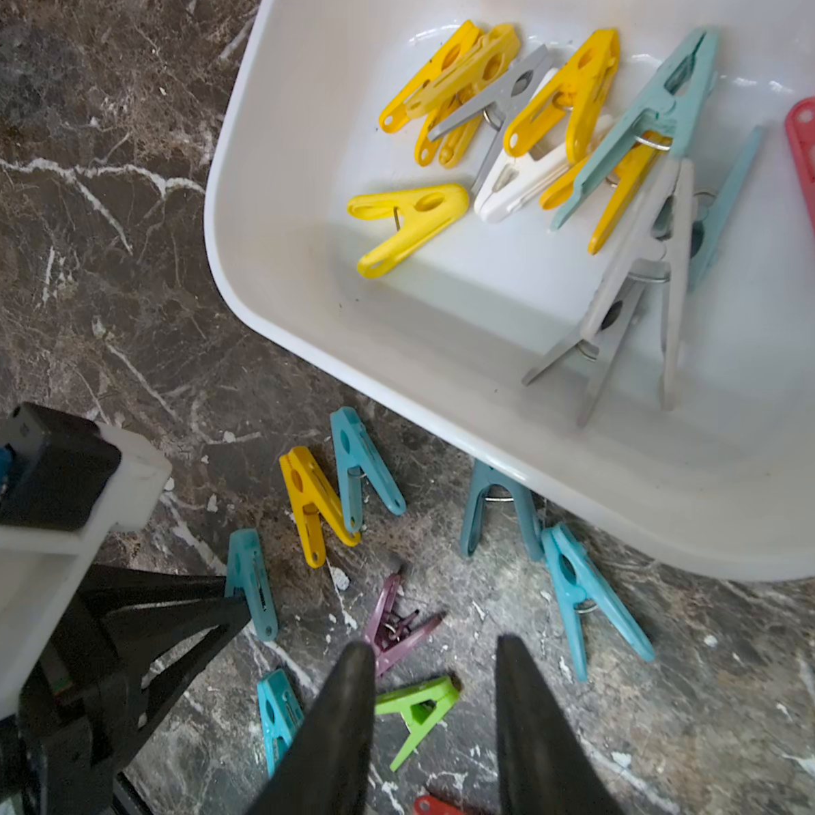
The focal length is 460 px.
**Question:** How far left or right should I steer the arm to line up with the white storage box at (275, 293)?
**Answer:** Left by 6.9 cm

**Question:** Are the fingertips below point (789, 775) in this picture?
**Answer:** No

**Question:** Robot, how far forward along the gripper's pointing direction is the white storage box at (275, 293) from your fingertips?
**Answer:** 13.2 cm

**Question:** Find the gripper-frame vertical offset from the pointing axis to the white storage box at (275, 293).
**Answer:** Up by 3.9 cm

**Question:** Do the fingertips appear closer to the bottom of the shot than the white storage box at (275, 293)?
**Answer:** Yes

